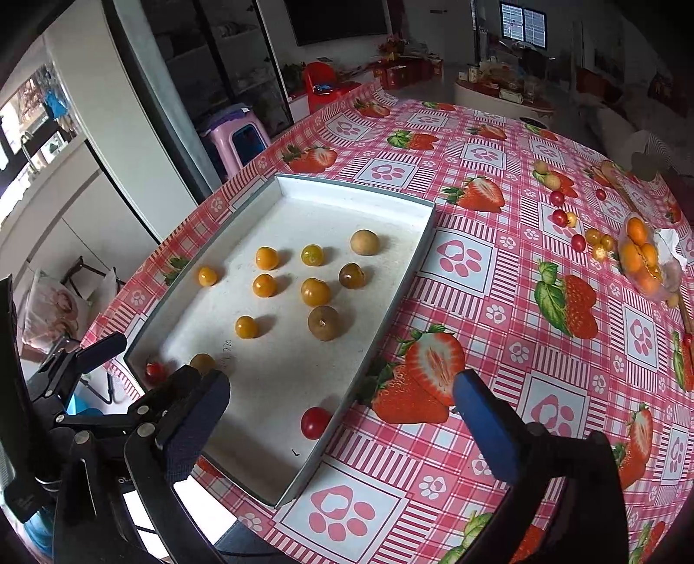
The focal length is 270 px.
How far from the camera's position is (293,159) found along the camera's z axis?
0.372 meters

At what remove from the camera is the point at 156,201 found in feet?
3.245

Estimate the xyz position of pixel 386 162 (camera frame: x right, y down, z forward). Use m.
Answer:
(0.069, -0.201, 0.359)

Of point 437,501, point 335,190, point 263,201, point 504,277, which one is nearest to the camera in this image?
point 437,501

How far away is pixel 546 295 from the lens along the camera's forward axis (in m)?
0.202

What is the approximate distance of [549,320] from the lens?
0.617ft

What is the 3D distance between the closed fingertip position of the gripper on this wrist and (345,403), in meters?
0.046

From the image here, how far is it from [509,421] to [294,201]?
330 mm

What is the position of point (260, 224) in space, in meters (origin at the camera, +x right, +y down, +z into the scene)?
(-0.098, -0.089, 0.314)

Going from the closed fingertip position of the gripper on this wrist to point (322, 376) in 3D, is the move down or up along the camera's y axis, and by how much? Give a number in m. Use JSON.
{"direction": "down", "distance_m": 0.025}

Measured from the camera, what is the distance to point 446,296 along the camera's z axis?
22.3cm

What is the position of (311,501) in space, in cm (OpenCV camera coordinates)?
(-2.1, 14.7, 15.0)

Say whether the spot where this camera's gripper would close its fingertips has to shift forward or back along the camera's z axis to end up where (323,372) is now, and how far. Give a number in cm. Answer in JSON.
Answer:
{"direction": "forward", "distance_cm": 7.2}

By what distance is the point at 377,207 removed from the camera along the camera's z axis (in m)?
0.283

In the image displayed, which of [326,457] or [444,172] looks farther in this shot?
[444,172]

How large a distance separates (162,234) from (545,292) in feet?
4.733

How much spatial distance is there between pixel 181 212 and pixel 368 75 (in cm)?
248.9

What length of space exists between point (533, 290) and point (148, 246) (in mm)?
1507

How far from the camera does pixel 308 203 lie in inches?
12.60

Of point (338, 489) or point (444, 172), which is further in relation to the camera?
point (444, 172)

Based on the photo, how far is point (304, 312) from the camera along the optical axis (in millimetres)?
232

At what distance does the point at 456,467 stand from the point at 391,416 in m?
0.064

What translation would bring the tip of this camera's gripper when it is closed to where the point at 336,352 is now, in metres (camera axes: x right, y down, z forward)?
(-0.004, 0.007, 0.079)

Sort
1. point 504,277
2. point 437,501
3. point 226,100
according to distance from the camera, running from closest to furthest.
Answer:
point 437,501, point 504,277, point 226,100

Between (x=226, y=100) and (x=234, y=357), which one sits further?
(x=226, y=100)

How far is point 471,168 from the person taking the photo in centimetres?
32.3

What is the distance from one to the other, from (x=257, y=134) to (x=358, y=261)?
142.5 centimetres
